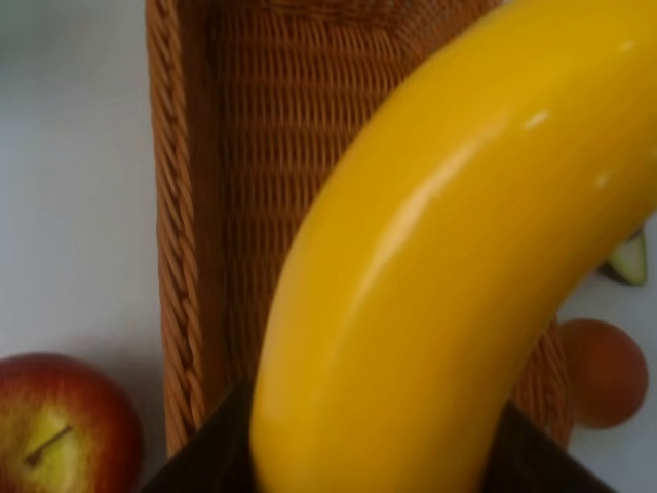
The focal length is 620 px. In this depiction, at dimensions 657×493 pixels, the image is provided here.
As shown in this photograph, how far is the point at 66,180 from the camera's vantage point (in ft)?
0.976

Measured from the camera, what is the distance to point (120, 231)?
0.992 ft

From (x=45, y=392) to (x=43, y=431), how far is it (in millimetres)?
13

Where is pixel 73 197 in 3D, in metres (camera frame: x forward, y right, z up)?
(0.297, -0.123, 0.025)

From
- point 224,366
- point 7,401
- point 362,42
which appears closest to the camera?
point 7,401

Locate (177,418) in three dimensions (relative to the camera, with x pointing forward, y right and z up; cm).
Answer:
(23.6, -5.9, -6.3)

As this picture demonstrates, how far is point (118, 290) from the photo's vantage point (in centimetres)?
29.6

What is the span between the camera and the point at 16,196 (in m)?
0.287

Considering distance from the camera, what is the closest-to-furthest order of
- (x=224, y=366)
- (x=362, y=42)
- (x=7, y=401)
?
1. (x=7, y=401)
2. (x=224, y=366)
3. (x=362, y=42)

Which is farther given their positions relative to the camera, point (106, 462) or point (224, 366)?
point (224, 366)

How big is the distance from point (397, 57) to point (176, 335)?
21.3 cm

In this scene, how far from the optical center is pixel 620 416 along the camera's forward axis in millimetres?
327

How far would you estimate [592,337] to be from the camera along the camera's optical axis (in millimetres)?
330

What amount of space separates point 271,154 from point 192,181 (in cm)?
7.1

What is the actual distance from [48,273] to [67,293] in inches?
0.47

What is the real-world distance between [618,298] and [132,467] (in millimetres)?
301

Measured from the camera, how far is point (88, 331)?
28.7 centimetres

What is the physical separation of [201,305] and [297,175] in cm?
10.2

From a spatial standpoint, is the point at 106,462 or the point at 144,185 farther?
the point at 144,185

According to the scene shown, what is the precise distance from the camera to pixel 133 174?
311 millimetres

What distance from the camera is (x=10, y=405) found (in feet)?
0.688

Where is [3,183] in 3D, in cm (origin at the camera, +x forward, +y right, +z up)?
(28.6, -15.1, 3.1)
